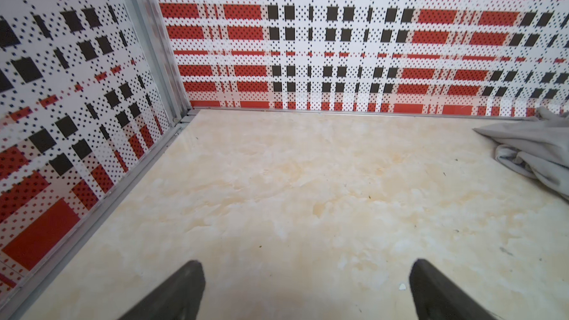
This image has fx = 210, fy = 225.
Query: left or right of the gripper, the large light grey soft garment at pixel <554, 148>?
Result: right
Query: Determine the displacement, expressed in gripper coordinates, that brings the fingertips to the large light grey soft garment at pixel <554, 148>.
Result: 34.4 cm to the right / 4.2 cm down / 19.8 cm forward.
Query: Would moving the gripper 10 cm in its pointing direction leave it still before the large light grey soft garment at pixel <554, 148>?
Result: Yes.
